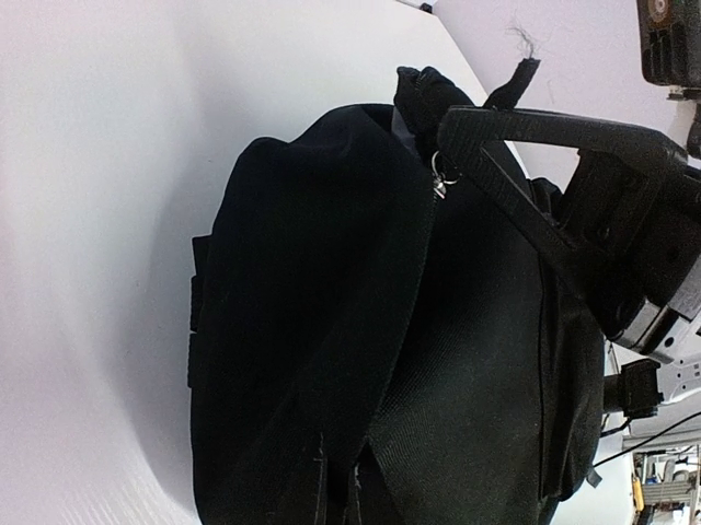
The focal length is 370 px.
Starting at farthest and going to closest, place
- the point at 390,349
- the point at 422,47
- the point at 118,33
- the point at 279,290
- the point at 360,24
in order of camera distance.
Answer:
the point at 422,47, the point at 360,24, the point at 118,33, the point at 279,290, the point at 390,349

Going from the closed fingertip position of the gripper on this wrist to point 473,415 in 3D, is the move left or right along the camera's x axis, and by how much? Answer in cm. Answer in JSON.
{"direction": "right", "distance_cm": 6.0}

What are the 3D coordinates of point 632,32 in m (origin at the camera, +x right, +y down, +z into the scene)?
(0.497, -0.382, 0.420)

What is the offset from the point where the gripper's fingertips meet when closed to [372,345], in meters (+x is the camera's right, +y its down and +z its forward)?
(0.008, -0.029, 0.000)

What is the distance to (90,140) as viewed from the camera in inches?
8.06

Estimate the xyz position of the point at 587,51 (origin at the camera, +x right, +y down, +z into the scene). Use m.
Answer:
(0.437, -0.362, 0.493)

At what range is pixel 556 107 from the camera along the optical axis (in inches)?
22.43

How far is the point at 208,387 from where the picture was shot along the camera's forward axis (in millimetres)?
152

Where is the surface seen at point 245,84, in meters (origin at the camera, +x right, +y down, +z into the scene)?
(-0.084, -0.150, 0.298)

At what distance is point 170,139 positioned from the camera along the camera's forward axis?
0.24 meters

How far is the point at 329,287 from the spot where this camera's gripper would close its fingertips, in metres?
0.05

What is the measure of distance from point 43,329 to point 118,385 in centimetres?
5.5

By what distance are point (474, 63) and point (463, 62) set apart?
2.26 inches

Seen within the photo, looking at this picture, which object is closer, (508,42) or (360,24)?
(360,24)

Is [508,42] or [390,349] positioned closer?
[390,349]

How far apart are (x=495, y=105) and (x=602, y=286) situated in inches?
2.88

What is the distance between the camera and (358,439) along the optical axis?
0.08 metres

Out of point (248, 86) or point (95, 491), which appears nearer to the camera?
point (95, 491)

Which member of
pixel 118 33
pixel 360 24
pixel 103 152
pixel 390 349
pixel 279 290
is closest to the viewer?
pixel 390 349

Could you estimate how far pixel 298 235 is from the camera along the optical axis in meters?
0.14

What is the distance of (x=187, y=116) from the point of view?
256mm

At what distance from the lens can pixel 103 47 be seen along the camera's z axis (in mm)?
224

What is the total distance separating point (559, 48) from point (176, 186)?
67.6 centimetres

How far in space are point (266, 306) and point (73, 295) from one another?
12.9cm

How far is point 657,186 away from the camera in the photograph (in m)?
0.09

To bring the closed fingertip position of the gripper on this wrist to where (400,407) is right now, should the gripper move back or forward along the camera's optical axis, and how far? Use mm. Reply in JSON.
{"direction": "forward", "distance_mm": 33}

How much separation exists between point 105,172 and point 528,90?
69.2 cm
